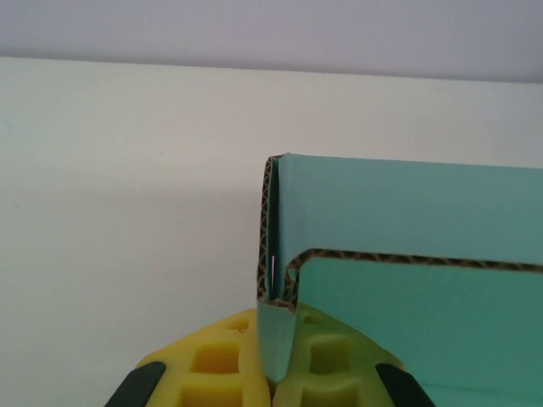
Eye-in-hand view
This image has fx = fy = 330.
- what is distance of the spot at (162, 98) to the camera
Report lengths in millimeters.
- Roughly 407mm from the viewpoint.
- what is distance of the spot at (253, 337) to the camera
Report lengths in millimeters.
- Roughly 73mm from the viewpoint.
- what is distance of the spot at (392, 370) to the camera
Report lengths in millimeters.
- Roughly 60mm from the viewpoint.
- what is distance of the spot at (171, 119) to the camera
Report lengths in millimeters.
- Roughly 385mm from the viewpoint.
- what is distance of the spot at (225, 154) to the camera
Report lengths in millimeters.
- Roughly 363mm from the viewpoint.
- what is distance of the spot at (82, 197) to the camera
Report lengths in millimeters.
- Roughly 298mm from the viewpoint.
